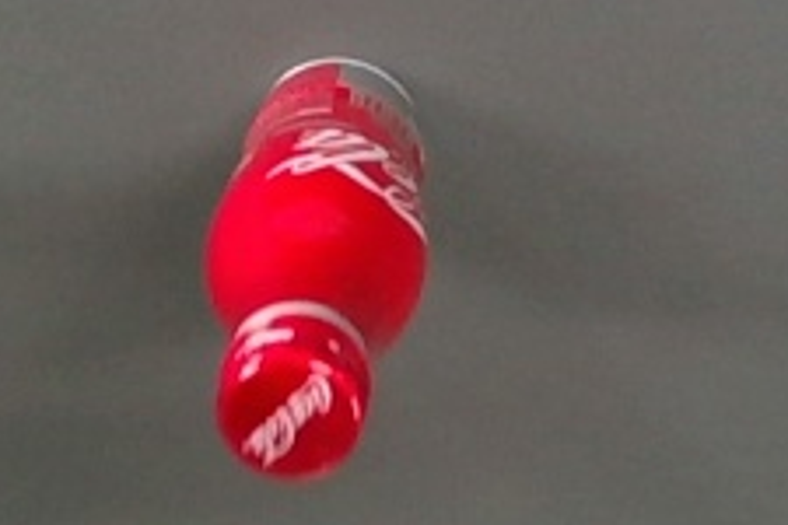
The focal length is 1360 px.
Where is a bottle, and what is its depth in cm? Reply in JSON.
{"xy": [316, 260], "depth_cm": 28.8}
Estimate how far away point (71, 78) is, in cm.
41.6
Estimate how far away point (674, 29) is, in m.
0.418
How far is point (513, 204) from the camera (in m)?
0.434
